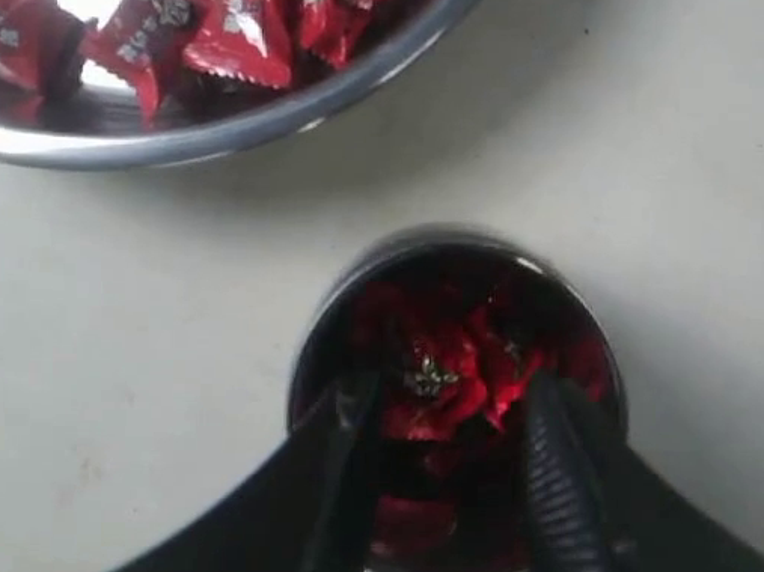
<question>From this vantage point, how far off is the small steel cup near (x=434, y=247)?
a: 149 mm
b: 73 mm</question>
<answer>a</answer>
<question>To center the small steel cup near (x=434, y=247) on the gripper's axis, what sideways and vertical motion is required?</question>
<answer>4 mm to the left and 15 mm up</answer>
